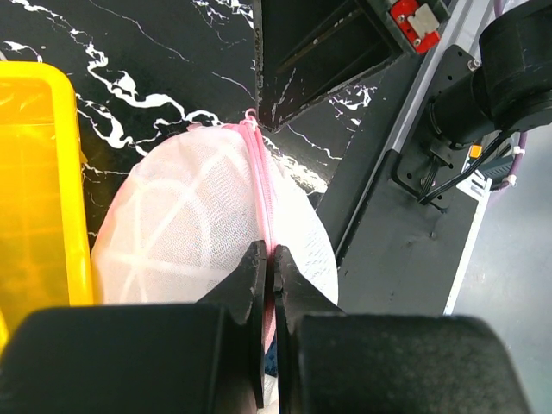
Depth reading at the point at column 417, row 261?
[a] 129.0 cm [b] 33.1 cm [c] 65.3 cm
b
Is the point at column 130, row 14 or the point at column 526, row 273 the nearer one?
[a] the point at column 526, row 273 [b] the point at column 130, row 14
b
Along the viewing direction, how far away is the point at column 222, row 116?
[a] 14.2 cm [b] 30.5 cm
b
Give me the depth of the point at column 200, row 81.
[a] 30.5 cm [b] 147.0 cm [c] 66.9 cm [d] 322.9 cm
a
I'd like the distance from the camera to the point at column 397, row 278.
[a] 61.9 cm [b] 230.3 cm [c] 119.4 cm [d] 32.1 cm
d
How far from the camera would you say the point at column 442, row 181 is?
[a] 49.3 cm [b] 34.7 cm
b
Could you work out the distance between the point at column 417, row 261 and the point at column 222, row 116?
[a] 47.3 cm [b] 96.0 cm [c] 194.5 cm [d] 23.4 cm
d
